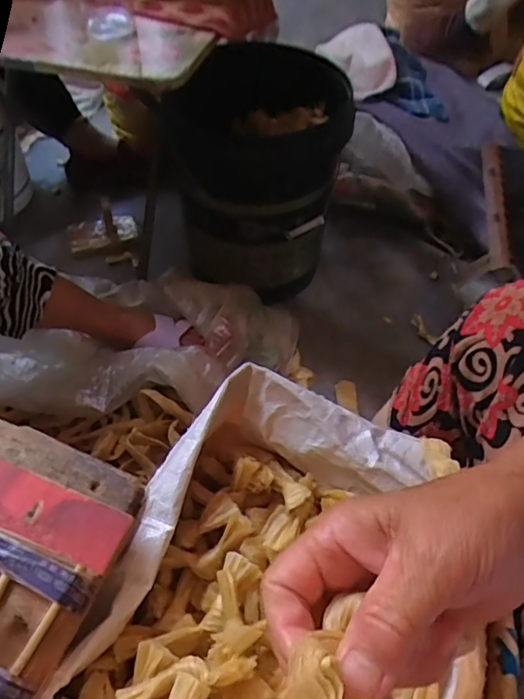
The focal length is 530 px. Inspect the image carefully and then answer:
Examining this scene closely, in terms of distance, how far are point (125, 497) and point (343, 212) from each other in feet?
2.799

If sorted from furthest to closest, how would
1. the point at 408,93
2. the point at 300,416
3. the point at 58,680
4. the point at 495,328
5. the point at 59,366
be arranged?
the point at 408,93, the point at 59,366, the point at 495,328, the point at 300,416, the point at 58,680

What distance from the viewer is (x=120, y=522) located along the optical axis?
34.6 centimetres

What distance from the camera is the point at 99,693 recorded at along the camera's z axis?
0.310 meters

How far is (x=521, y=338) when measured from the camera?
0.459m

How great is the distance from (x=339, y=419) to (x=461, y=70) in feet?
3.395

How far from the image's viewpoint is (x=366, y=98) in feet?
3.303

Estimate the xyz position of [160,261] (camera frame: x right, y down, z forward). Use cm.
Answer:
(-18.9, -16.3, 98.8)

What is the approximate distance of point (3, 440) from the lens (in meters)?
0.391

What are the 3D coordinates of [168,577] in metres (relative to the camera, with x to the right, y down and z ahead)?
(-0.067, 0.162, 0.378)

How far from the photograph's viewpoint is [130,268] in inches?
40.36

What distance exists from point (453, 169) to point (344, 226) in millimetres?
228

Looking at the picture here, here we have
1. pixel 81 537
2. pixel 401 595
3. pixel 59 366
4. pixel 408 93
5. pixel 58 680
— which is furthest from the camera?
pixel 408 93

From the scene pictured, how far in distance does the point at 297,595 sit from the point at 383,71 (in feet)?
3.264

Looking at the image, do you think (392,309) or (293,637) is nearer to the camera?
(293,637)

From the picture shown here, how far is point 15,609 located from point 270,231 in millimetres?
657

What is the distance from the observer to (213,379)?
75.5 cm

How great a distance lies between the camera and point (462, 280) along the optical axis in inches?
40.13

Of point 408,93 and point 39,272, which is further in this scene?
point 408,93

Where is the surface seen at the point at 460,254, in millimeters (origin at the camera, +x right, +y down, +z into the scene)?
(403, -193, 1080)

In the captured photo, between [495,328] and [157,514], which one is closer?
[157,514]

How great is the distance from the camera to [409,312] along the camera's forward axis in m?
1.010

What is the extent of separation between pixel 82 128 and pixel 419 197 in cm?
68.9
